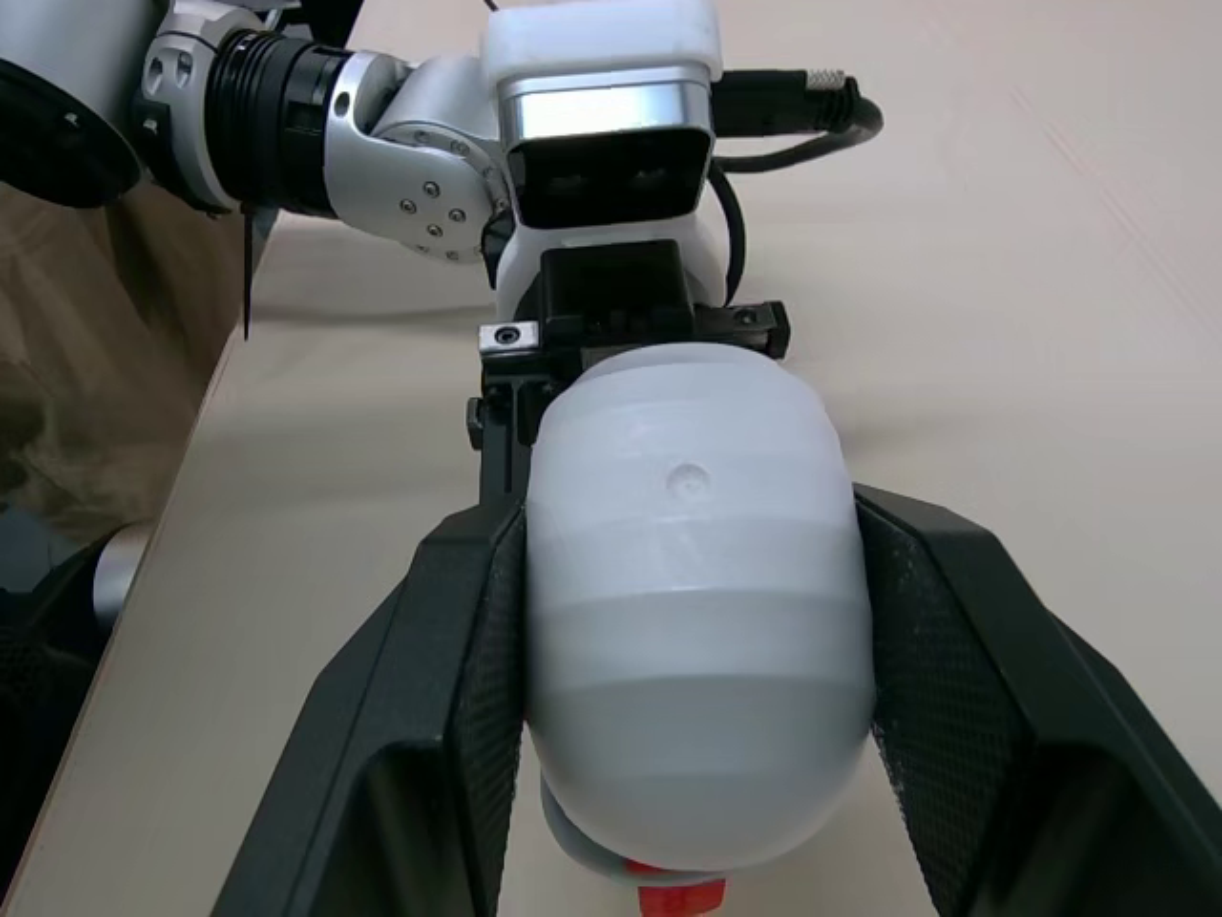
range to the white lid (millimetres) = 77
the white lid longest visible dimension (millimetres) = 63
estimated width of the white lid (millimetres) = 38
